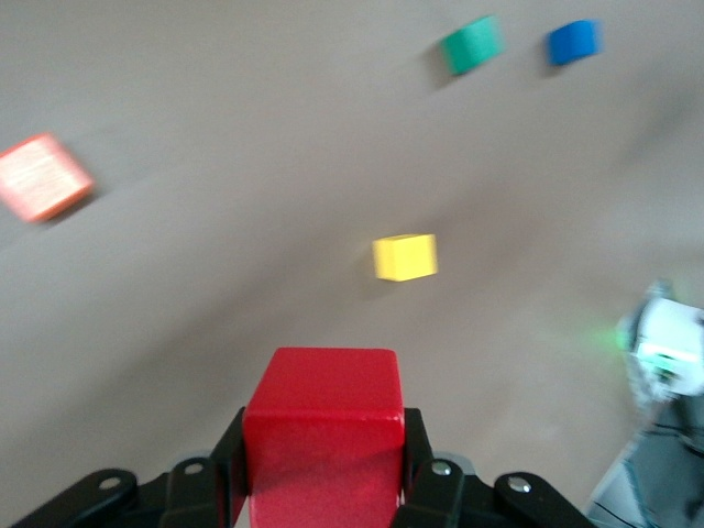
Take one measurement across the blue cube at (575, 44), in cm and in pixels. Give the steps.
Physical size ≈ 5.3 cm
Endpoints: (568, 24), (580, 57)
Size in pixels = √((580 - 568)² + (57 - 24)²) = 35 px
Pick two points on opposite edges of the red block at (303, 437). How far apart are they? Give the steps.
Physical size ≈ 4.9 cm
Endpoints: (244, 437), (403, 437)
Size in pixels = 403 - 244 = 159 px
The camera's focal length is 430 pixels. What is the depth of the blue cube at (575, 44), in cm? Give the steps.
Distance from the camera = focal length × physical size / size in pixels = 430 × 5.3 / 35 = 65.1 cm
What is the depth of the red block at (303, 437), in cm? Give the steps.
Distance from the camera = focal length × physical size / size in pixels = 430 × 4.9 / 159 = 13.3 cm
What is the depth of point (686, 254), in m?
0.976
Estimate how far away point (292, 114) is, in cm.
47.9
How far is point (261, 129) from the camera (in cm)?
46.3
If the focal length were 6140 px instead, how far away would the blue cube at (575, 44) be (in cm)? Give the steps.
Distance from the camera = focal length × physical size / size in pixels = 6140 × 5.3 / 35 = 929.8 cm
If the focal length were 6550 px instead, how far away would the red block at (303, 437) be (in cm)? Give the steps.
Distance from the camera = focal length × physical size / size in pixels = 6550 × 4.9 / 159 = 201.9 cm
